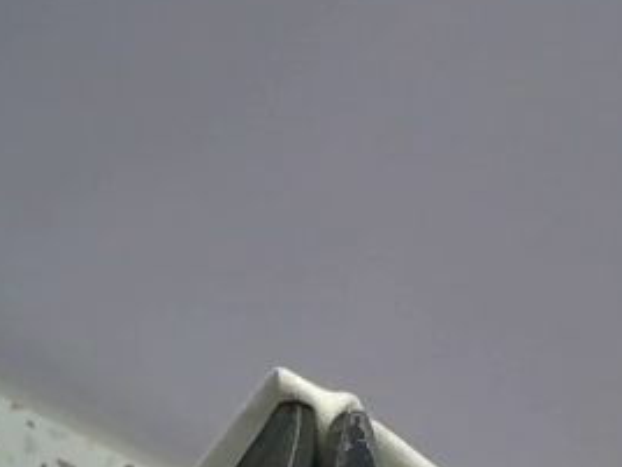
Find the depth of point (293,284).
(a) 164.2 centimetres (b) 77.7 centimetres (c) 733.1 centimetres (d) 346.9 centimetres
b
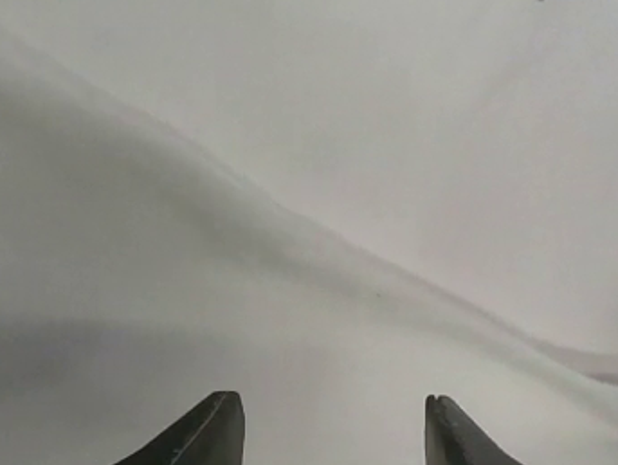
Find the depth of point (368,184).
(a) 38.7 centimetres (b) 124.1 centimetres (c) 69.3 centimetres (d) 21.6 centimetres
d
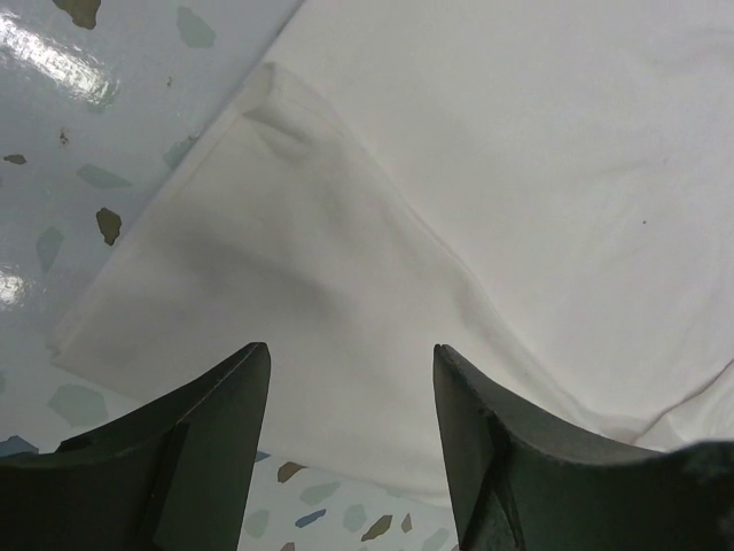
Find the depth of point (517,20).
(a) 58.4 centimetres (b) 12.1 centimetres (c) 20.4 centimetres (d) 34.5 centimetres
c
